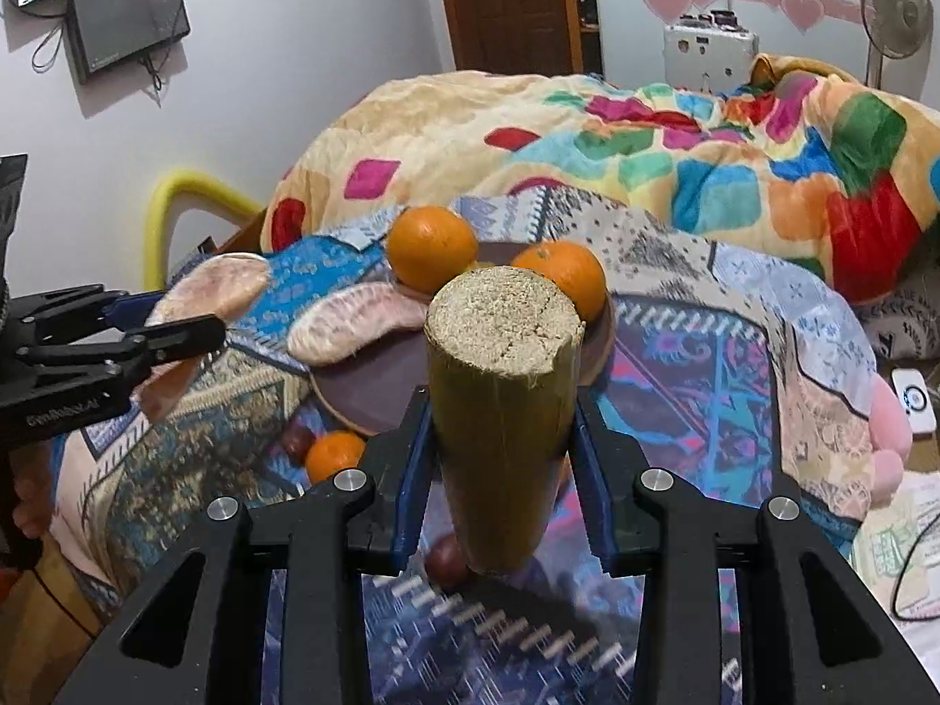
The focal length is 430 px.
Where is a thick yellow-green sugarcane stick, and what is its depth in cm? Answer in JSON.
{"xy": [503, 411], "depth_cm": 8.6}
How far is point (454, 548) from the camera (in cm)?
15.8
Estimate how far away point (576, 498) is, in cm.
18.5
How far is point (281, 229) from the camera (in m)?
0.731
